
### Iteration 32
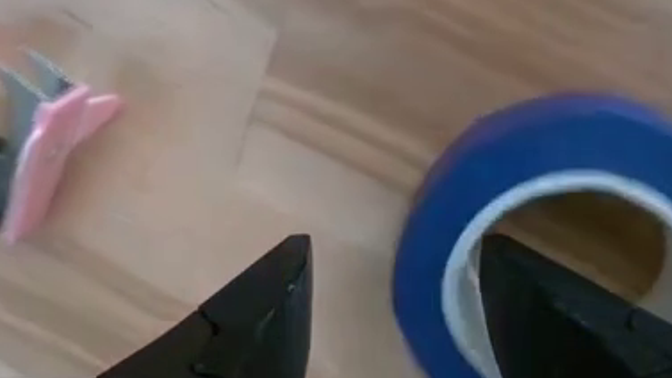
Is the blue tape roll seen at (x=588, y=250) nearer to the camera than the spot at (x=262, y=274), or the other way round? The spot at (x=262, y=274).
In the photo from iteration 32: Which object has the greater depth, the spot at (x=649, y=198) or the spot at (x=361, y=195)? It's the spot at (x=361, y=195).
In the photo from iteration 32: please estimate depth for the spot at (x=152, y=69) 13.8 centimetres from the camera.

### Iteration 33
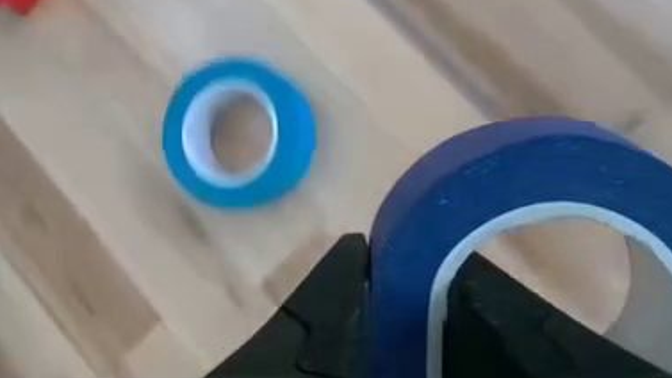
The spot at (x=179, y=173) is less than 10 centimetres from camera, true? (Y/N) N
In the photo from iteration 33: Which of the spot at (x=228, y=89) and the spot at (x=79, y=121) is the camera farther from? The spot at (x=79, y=121) is the farther one.
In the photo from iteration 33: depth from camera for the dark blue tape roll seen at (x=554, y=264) About 23.7 centimetres.
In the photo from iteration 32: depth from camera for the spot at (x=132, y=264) Roughly 15.6 centimetres from the viewpoint.
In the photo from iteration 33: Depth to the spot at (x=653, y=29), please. Looks like 22.8 centimetres.
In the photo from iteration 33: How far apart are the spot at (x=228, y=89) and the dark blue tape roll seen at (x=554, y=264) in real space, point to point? Looks like 15.2 centimetres.
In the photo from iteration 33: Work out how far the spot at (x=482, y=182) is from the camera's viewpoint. Roughly 8.9 centimetres from the viewpoint.
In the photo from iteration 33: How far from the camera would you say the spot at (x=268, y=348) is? 6.7 centimetres, roughly.
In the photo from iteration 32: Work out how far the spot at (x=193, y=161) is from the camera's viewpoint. Around 14.2 centimetres.
